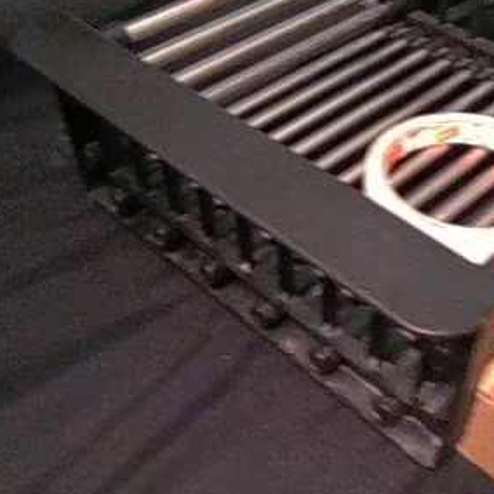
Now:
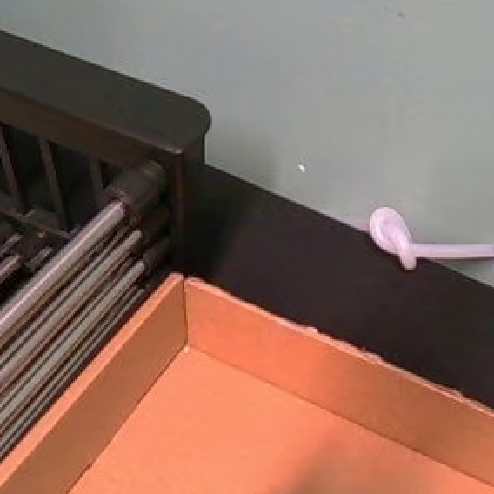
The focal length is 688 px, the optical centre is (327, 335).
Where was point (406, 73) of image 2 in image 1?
out of view
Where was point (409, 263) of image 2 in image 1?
out of view
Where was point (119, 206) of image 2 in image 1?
out of view
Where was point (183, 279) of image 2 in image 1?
out of view
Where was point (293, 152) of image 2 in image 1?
out of view
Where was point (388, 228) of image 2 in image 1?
out of view
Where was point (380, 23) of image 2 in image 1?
out of view
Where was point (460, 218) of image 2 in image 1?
out of view
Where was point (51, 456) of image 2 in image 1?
out of view
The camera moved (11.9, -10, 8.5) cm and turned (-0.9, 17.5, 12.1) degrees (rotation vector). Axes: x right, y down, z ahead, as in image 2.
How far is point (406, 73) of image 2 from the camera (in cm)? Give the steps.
Match in image 1: out of view, so can't triangulate
Depth ≈ 28.9 cm
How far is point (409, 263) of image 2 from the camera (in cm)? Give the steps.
Match in image 1: out of view, so can't triangulate
Depth ≈ 32.6 cm
